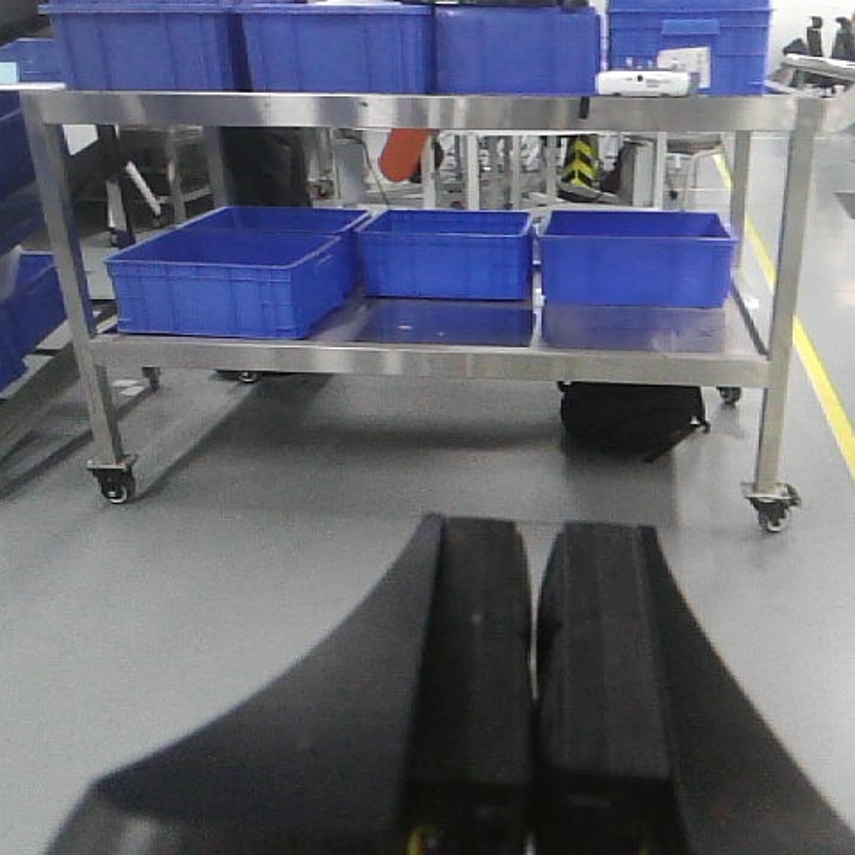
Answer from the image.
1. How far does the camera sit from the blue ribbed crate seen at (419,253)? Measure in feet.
6.7 ft or so.
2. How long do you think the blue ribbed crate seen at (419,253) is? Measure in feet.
1.3 ft.
